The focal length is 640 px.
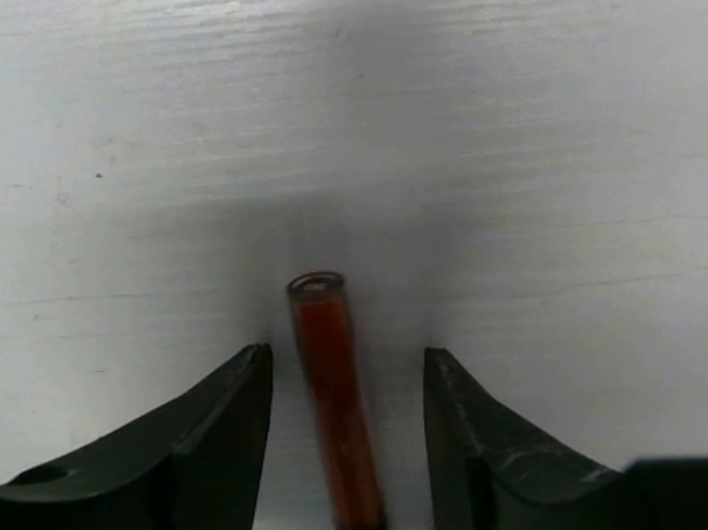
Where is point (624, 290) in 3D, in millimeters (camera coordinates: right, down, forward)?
(62, 6, 143)

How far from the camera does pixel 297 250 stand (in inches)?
5.53

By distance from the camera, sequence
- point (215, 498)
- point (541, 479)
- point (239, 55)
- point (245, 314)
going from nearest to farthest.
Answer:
point (541, 479) → point (215, 498) → point (239, 55) → point (245, 314)

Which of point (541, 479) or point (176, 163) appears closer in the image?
point (541, 479)

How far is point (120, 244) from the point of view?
14.0 centimetres

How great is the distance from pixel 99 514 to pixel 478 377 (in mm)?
106

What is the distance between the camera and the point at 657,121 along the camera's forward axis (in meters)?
0.128

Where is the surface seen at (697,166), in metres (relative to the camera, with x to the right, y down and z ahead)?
(0.072, -0.021, 0.132)

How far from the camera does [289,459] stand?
162mm

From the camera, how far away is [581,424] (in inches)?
6.15

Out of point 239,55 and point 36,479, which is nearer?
point 36,479

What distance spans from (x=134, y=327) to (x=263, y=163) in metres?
0.051

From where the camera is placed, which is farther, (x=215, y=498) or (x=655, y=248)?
(x=655, y=248)

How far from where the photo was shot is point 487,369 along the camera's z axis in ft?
0.494

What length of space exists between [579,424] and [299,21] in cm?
11.5

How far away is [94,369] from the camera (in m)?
0.153

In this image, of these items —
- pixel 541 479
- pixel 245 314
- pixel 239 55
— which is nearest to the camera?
pixel 541 479

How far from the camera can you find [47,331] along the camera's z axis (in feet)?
0.489

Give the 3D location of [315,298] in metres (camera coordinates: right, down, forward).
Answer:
(-0.008, 0.007, 0.136)

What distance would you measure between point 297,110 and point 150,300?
55mm

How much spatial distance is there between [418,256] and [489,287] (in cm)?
1.8

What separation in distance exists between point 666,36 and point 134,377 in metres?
0.138

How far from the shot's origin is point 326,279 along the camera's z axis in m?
0.142
